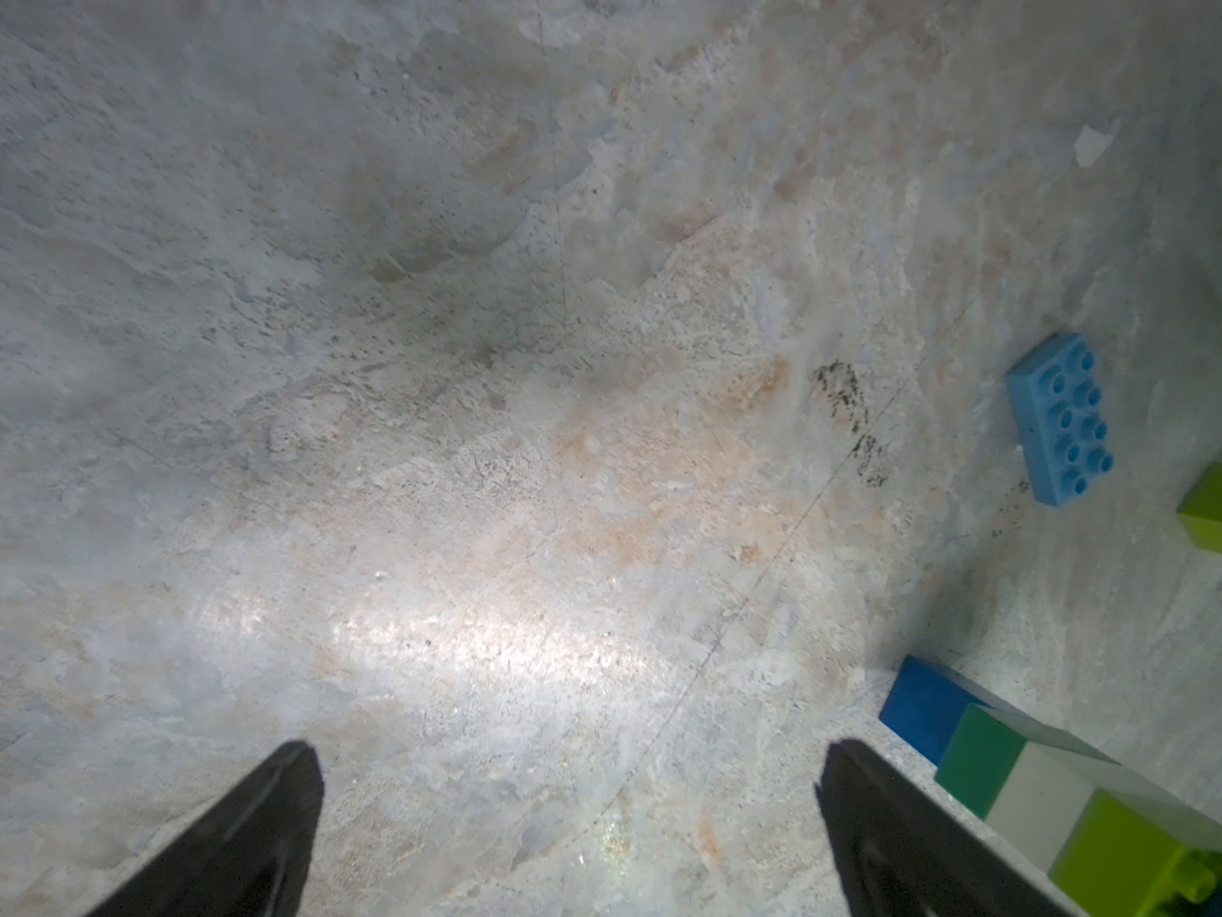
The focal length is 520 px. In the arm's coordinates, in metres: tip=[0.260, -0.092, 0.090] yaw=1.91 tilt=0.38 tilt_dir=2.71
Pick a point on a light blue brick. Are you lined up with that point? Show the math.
Light blue brick: at (1059, 422)
Where the gripper would land: (505, 575)
Error right in the picture: about 0.233 m
Error up in the picture: about 0.043 m
Picture right, in the arm's axes = (cos(yaw), sin(yaw)) = (cos(1.91), sin(1.91)) = (-0.333, 0.943)
Picture up, in the arm's axes = (-sin(yaw), cos(yaw)) = (-0.943, -0.333)
Move = error right * picture right + error up * picture up = 0.233 * (-0.333, 0.943) + 0.043 * (-0.943, -0.333) = (-0.118, 0.205) m
Target = tip + move = (0.260, -0.092) + (-0.118, 0.205) = (0.142, 0.113) m
Length of the move = sqrt((-0.118)^2 + 0.205^2) = 0.237 m
Lined up (within 0.02 m)? 0.237 >= 0.02, so no
